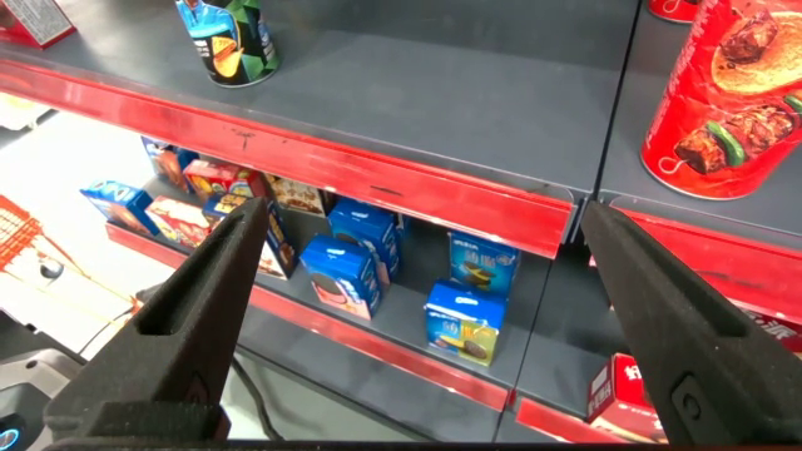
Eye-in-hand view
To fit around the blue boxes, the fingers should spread 9.8 centimetres.
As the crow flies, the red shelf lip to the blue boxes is 28.6 centimetres.
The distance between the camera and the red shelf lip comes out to 30.9 centimetres.
